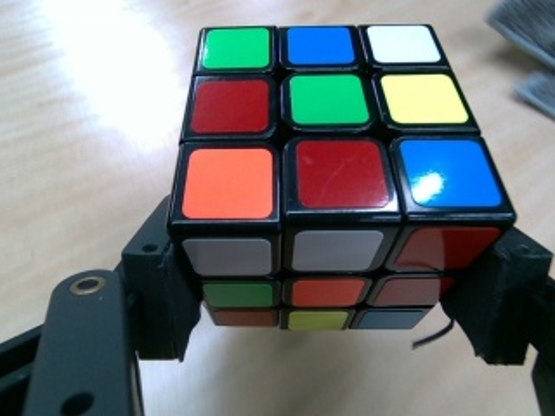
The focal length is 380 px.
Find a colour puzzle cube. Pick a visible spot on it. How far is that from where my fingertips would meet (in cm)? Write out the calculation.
Where the fingertips would meet: pixel (310, 214), depth ≈ 11.2 cm
Colour puzzle cube: pixel (340, 201), depth ≈ 6.8 cm
Ahead = object depth - fingertip depth = 6.8 - 11.2 = -4.4 cm
Right of the fingertips ≈ 0.2 cm
Down from the fingertips ≈ -0.3 cm
Straight-line distance = √(ahead² + right² + down²) = √((-4.4)² + 0.2² + (-0.3)²) = 4.4 cm
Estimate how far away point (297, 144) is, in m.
0.075
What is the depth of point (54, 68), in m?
0.226
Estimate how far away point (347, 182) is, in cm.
7.0
